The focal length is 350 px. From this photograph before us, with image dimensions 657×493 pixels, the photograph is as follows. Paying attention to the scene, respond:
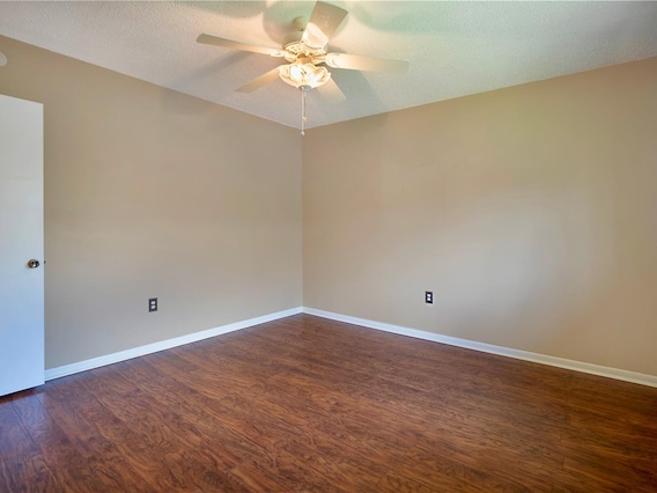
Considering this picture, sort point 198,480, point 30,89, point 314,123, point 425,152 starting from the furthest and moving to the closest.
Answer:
point 314,123 → point 425,152 → point 30,89 → point 198,480

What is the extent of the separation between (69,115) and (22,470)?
2.28 meters

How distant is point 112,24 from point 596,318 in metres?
3.90

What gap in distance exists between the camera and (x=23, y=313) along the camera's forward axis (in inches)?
90.8

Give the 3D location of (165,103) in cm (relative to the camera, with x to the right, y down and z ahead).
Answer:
(-144, -127, 310)

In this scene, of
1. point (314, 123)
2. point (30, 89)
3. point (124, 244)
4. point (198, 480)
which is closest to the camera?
point (198, 480)

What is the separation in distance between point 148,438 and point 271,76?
89.4 inches

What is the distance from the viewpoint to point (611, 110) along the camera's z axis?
8.34 feet

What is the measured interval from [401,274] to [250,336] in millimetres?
1694

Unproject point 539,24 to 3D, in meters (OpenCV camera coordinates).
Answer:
(1.26, -1.32, 2.05)

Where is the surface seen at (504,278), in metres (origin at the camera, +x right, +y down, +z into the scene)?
(1.55, 0.28, 3.03)

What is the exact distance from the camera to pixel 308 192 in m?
4.44

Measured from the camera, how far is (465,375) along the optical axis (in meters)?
2.65

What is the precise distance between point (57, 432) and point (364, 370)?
1950 millimetres

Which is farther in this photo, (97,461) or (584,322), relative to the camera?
(584,322)

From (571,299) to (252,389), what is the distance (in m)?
2.53

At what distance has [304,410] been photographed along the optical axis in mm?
2142

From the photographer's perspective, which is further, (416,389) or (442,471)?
(416,389)

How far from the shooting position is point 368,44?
228cm

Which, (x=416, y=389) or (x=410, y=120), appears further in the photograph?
(x=410, y=120)

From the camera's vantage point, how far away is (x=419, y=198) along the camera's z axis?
3507 mm

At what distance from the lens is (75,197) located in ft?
8.59

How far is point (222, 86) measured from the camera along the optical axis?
3.02 meters
